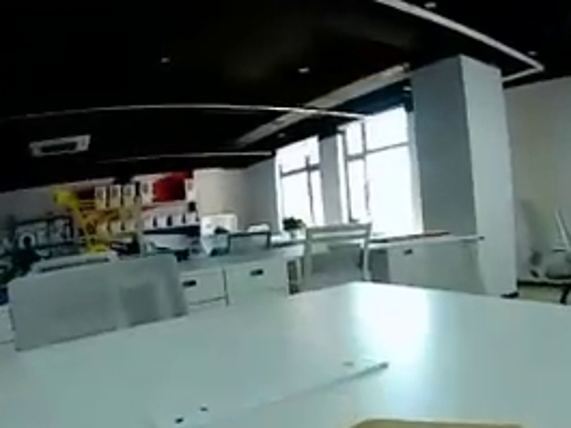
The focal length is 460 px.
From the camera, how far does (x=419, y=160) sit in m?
4.47

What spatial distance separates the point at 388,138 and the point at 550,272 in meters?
3.12

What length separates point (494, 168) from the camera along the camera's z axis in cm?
404.9

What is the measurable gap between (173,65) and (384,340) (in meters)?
4.31

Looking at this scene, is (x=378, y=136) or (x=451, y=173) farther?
(x=378, y=136)

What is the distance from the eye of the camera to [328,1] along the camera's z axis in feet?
11.05

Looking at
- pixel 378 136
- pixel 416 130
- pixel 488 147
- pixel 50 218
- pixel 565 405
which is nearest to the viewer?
pixel 565 405

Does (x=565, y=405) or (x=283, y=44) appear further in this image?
(x=283, y=44)

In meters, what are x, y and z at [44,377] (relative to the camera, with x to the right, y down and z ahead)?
(-0.414, 0.240, 0.643)

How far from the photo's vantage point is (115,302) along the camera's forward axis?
1.04 meters

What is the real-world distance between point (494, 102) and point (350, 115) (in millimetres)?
1963

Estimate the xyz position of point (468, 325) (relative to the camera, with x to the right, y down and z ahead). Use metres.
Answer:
(0.294, 0.177, 0.674)

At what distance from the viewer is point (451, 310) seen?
2.619ft

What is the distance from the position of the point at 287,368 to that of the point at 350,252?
7.913 feet

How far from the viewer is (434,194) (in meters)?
4.28

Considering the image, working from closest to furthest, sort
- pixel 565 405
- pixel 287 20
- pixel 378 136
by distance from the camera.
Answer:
pixel 565 405 < pixel 287 20 < pixel 378 136

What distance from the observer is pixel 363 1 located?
336.3cm

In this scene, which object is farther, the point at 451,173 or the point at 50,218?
the point at 50,218

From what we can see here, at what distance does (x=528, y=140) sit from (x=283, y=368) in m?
4.96

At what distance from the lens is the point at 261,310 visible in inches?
40.27

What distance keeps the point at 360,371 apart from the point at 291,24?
3.72 m

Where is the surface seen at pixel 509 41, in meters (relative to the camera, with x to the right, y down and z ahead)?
(2.137, -1.868, 4.009)

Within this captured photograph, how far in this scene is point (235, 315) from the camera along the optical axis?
99.3 centimetres
